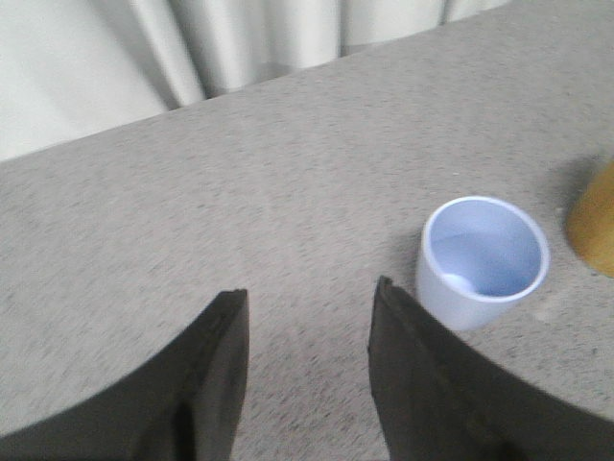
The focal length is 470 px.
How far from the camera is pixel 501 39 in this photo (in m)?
0.57

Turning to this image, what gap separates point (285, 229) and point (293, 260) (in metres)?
0.03

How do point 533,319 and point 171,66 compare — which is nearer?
point 533,319

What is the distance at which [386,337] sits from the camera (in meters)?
0.10

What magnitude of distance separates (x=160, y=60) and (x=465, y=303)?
0.38 meters

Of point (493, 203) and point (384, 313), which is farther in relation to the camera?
point (493, 203)

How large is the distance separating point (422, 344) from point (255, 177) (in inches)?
15.82

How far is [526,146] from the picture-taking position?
48.4 centimetres

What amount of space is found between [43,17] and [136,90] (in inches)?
4.58

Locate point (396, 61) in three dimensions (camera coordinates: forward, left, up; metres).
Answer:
(0.555, -0.104, 0.173)

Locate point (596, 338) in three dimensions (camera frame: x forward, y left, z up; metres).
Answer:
(0.380, -0.231, -0.104)

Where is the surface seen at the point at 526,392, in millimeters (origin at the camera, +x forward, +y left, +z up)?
(71, -32, -27)

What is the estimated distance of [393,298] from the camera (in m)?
0.11

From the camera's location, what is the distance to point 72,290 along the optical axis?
418 millimetres

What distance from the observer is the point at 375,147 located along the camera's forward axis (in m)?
0.49

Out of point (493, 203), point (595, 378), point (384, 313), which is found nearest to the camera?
point (384, 313)

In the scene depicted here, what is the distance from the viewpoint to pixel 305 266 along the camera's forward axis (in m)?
0.42

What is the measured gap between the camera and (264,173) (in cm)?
47.8

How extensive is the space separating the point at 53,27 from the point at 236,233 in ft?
0.77

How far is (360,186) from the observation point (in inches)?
18.34

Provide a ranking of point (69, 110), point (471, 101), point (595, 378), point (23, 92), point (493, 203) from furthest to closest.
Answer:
1. point (471, 101)
2. point (69, 110)
3. point (23, 92)
4. point (595, 378)
5. point (493, 203)

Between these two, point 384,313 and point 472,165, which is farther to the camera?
point 472,165

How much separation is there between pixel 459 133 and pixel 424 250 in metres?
0.23
